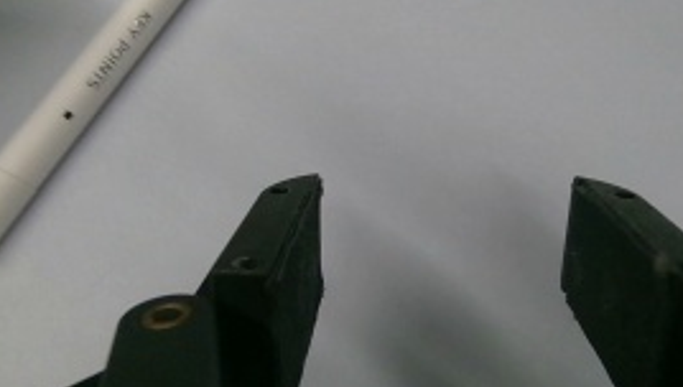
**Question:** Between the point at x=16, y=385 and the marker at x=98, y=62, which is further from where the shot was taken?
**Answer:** The marker at x=98, y=62, it's more distant.

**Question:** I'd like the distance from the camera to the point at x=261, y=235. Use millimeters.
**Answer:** The camera is 80 mm from the point at x=261, y=235.

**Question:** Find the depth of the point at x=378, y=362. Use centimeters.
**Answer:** I'd estimate 12.7 cm.

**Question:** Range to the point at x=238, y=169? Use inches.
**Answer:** 6.0 in, roughly.

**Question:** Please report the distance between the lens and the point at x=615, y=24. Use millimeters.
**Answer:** Roughly 158 mm from the viewpoint.

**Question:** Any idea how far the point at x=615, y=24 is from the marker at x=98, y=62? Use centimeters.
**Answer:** They're about 15.0 cm apart.

